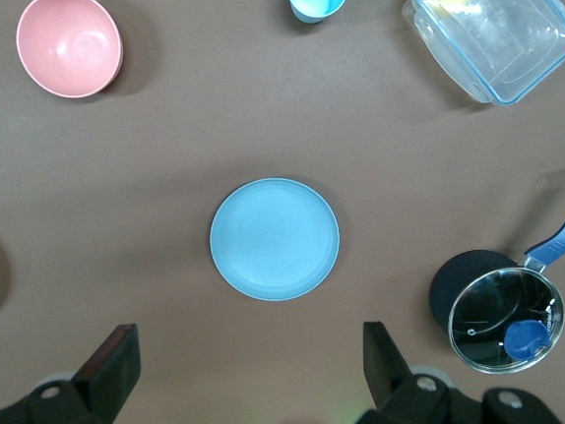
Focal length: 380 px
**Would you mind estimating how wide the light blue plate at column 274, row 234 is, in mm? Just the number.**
201

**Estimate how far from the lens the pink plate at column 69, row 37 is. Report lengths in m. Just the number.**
0.540

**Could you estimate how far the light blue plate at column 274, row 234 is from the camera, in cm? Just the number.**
61.0

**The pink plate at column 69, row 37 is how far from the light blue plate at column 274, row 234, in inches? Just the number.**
16.4

